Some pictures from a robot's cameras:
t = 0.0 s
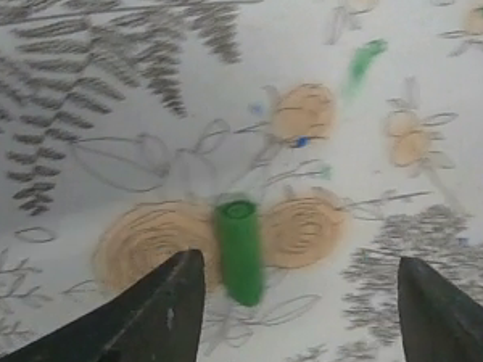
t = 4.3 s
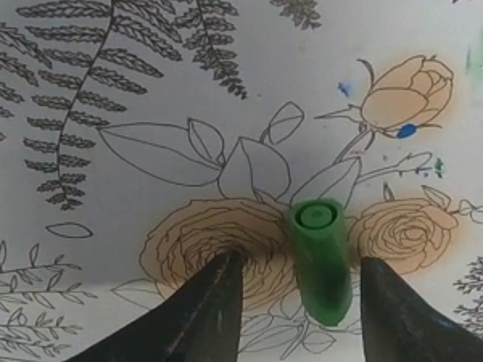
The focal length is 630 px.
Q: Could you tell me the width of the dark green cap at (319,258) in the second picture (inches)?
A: 0.5 in or so.
